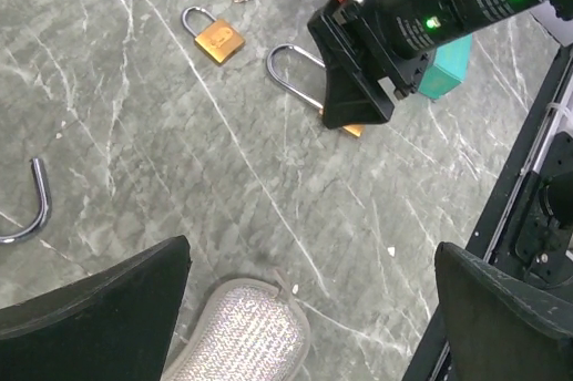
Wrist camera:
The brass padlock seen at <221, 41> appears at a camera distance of 39.6cm.
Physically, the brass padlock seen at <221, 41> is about 6.3cm in length.
